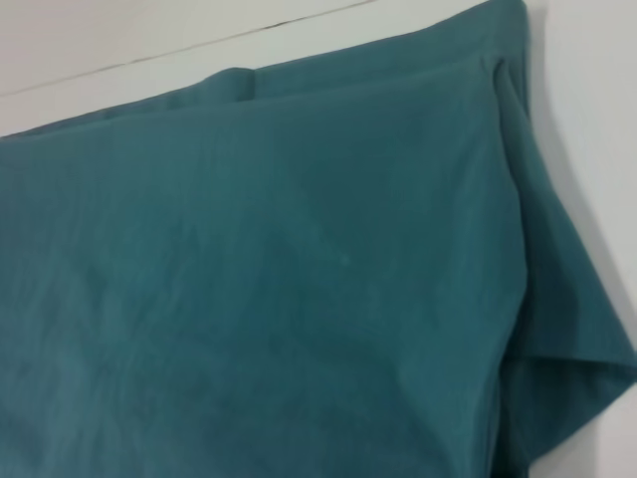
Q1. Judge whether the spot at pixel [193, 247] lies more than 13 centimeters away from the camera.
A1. Yes

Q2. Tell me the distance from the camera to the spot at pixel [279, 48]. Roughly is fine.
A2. 37 centimeters

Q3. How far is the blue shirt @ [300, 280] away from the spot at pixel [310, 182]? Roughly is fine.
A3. 5 centimeters

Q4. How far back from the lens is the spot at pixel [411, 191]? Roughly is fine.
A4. 27 centimeters

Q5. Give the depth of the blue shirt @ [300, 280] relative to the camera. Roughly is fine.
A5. 27 centimeters

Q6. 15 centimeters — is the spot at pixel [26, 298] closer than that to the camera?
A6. No

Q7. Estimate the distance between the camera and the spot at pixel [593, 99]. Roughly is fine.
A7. 26 centimeters

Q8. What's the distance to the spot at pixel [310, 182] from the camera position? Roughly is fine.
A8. 30 centimeters

